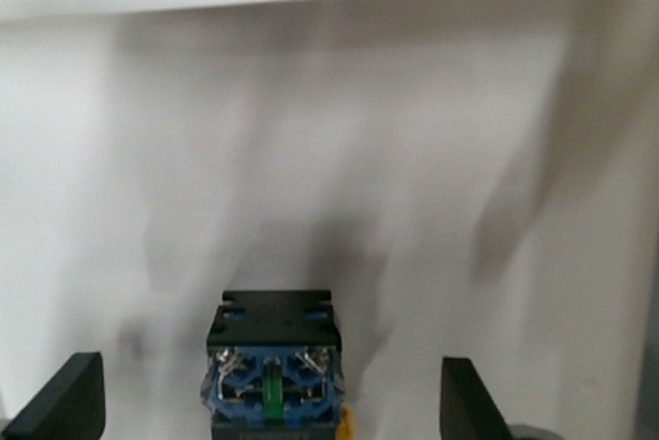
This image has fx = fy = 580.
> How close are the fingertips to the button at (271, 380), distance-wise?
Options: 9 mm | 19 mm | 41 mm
19 mm
